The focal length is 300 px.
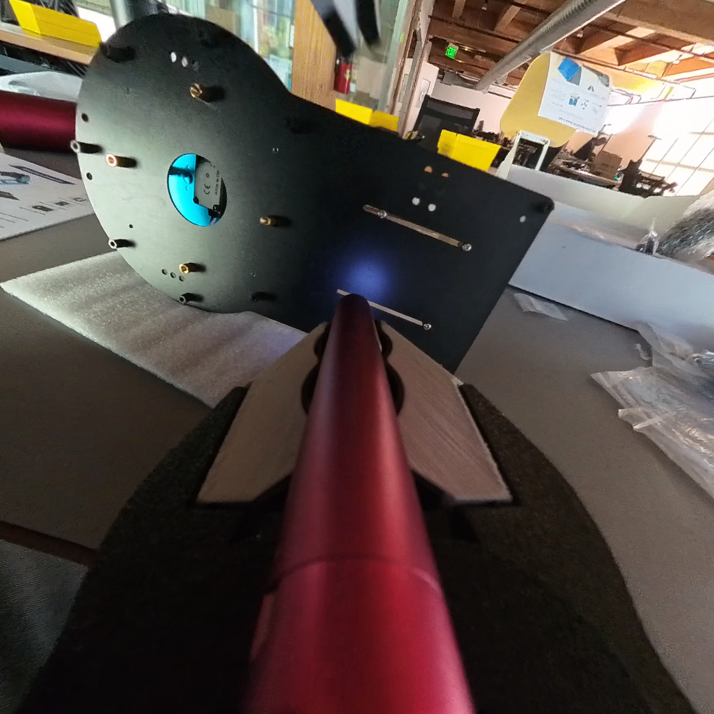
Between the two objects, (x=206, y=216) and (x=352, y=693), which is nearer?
(x=352, y=693)

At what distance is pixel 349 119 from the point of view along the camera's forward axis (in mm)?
163

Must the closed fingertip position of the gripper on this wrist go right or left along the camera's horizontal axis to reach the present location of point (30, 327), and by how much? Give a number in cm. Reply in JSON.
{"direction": "left", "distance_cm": 19.8}

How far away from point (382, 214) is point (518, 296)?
0.933 ft

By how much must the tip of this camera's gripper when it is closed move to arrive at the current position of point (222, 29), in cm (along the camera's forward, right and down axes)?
(0.1, -6.8, -15.3)

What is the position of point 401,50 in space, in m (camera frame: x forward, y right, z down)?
(4.828, 0.710, -4.935)

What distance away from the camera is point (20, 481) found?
0.123 meters

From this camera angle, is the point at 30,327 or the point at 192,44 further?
the point at 30,327

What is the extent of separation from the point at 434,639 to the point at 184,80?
0.252m

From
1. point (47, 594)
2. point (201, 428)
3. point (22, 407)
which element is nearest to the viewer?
point (201, 428)

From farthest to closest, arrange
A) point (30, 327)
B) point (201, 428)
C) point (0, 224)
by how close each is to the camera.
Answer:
point (0, 224) → point (30, 327) → point (201, 428)

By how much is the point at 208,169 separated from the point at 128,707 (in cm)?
23.9

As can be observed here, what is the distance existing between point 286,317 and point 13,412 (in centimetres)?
14.8

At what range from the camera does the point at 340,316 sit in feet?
0.410

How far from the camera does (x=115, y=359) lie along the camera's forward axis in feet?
0.584

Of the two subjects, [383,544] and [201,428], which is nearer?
[383,544]

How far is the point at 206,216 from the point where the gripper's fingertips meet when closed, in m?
0.149

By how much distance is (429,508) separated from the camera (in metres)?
0.066

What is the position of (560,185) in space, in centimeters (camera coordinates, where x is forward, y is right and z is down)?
(78.1, 53.0, -44.8)

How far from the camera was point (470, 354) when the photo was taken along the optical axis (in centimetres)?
26.4

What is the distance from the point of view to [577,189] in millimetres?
776

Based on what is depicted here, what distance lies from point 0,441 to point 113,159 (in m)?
0.169

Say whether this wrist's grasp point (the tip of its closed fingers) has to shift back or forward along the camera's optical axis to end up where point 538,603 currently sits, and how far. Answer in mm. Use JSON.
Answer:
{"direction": "back", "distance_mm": 107}

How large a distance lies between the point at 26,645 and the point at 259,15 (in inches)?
193.71

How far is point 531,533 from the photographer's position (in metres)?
0.057

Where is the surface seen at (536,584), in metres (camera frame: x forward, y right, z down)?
(0.047, 0.028, 0.036)

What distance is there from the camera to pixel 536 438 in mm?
204
